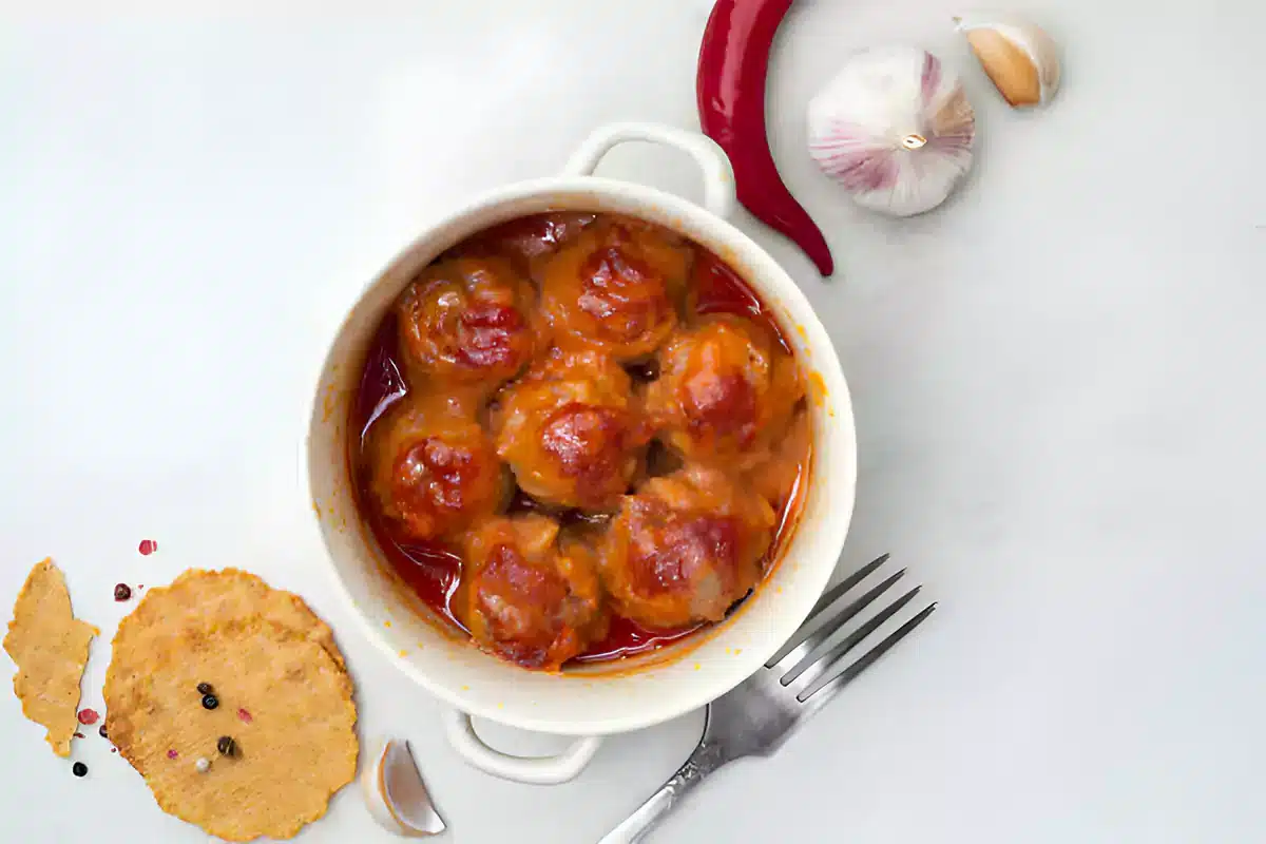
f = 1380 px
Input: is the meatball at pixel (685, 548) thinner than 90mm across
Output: yes
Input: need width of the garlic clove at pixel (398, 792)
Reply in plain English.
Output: The width across the garlic clove at pixel (398, 792) works out to 21mm.
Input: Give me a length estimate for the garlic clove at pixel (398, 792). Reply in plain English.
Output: The estimate for the length of the garlic clove at pixel (398, 792) is 35mm.
